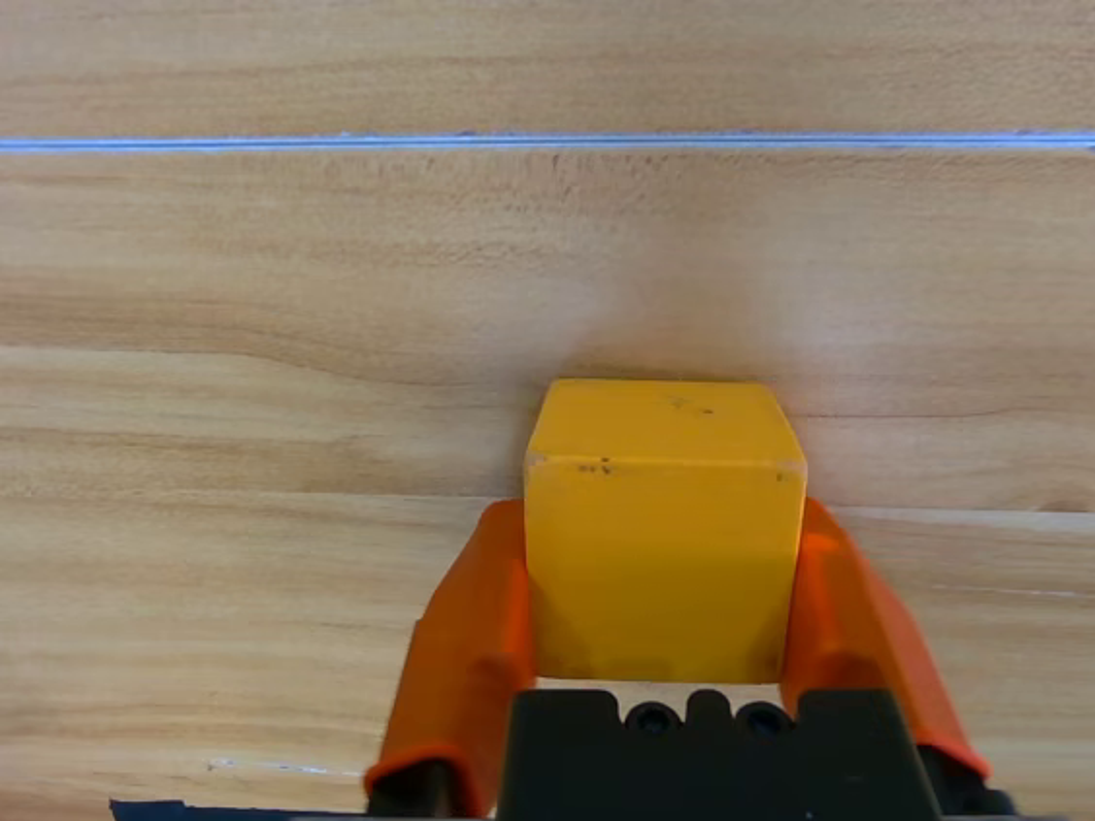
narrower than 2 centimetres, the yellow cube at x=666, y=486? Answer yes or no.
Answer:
no
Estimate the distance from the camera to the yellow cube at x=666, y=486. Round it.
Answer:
The camera is 11 centimetres from the yellow cube at x=666, y=486.
